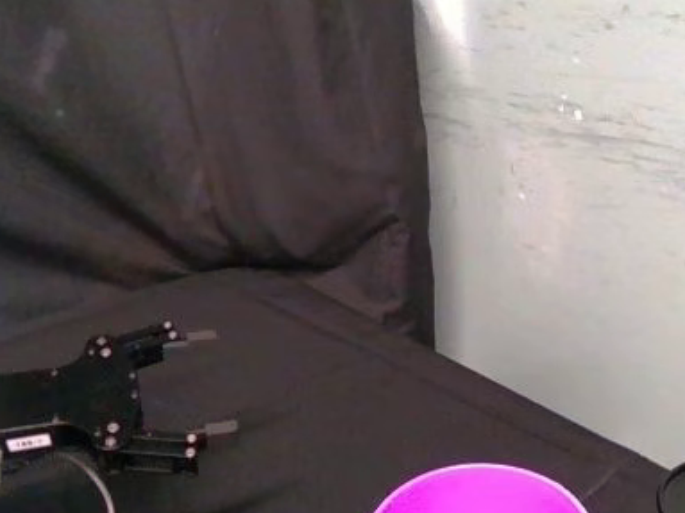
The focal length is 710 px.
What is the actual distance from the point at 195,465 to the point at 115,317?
0.435 metres

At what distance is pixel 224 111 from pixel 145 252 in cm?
19.4

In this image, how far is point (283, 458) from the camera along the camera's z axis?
0.535 meters

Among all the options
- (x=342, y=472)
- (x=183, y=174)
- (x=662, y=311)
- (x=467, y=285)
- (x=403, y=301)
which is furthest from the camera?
(x=467, y=285)

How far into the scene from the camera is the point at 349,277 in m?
0.904

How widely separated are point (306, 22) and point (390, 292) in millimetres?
333

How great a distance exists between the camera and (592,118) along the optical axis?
78.4cm

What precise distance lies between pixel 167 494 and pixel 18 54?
0.458 m

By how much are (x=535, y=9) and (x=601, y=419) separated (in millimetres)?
514

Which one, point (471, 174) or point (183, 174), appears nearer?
point (183, 174)

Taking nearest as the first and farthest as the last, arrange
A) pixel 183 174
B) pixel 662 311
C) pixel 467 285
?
pixel 662 311, pixel 183 174, pixel 467 285

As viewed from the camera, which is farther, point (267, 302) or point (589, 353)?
point (589, 353)

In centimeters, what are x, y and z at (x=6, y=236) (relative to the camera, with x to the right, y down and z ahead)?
(-34.2, -1.8, 77.1)

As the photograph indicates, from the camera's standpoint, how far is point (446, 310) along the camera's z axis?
110.7 centimetres

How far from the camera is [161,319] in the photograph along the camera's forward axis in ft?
2.596

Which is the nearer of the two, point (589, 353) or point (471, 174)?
point (589, 353)

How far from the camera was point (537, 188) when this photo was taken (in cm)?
88.1

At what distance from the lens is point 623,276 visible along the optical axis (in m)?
0.797

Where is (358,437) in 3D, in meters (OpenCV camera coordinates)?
(0.013, 0.144, 0.552)

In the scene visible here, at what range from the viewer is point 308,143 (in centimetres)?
82.0

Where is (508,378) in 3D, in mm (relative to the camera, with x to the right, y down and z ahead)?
(248, 181, 1019)

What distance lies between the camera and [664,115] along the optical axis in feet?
2.313

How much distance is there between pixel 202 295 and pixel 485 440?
42.3cm
